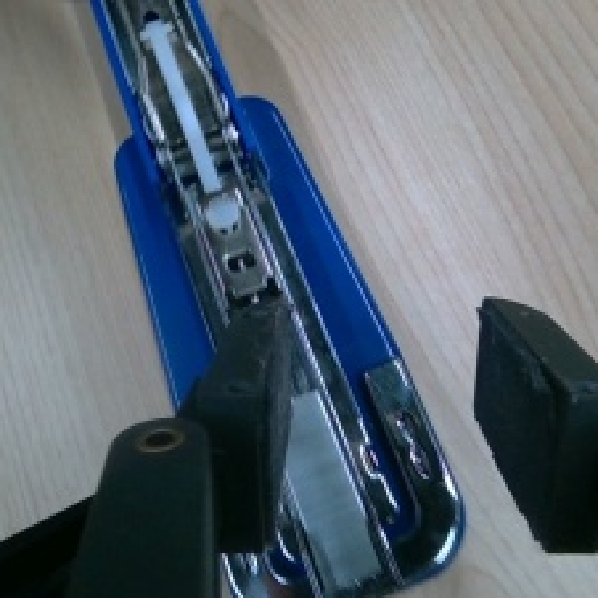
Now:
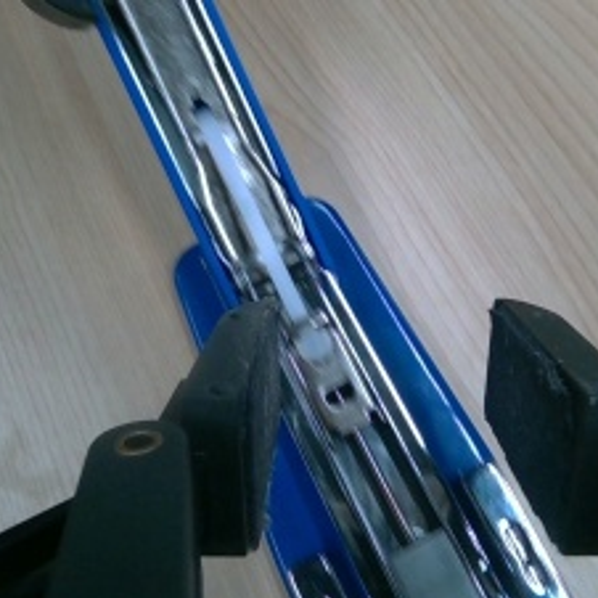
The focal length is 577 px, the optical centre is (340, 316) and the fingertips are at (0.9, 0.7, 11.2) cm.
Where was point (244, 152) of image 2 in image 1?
[182, 46]
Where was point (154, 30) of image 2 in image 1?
out of view
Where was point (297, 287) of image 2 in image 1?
[218, 170]
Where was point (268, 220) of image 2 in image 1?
[199, 109]
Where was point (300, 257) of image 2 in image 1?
[223, 140]
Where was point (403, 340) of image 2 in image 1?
[333, 245]
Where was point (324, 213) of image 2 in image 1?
[272, 118]
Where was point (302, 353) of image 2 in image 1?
[211, 222]
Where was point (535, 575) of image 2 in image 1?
[423, 463]
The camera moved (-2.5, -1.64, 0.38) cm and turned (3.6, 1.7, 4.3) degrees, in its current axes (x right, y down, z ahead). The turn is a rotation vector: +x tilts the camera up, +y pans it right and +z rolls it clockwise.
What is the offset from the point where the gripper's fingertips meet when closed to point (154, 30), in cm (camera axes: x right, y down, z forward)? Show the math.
In image 1: out of view, so can't triangulate
Estimated depth: about 12.8 cm
Right of the camera = (x - centre x) * depth / focal length = (154 - 340) * 12.8 / 577 = -4.1 cm
Down from the camera = (y - centre y) * depth / focal length = (30 - 316) * 12.8 / 577 = -6.3 cm
Offset = (right, down, depth) - fingertips = (-4.1, -6.3, 12.8) - (0.9, 0.7, 11.2) = (-5.0, -7.0, 1.6) cm
Between the fingers? no
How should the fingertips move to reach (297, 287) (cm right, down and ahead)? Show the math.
In image 1: (218, 170)
Lens distortion: small
Corrected for the turn = (218, 170) rotated by (-3.6, -1.7, -4.3) degrees = (193, 217)
Shift in x = 193 - 297 = -104 px
Pixels from centre = 193 - 340 = -147 px
Depth = (focal length * move right - pixels from centre * move ahead) / shift = (577 * (-2.5) - (-147) * 0.38) / (-104) = (-1442.5 - (-55.86)) / (-104) = -1386.64 / (-104) = 13.3 cm
Right of the camera = (x - centre x) * depth / focal length = (297 - 340) * 13.3 / 577 = -1.0 cm
Down from the camera = (y - centre y) * depth / focal length = (287 - 316) * 13.3 / 577 = -0.7 cm
Offset = (right, down, depth) - fingertips = (-1.0, -0.7, 13.3) - (0.9, 0.7, 11.2) = (-1.9, -1.4, 2.1) cm
Between the fingers? no
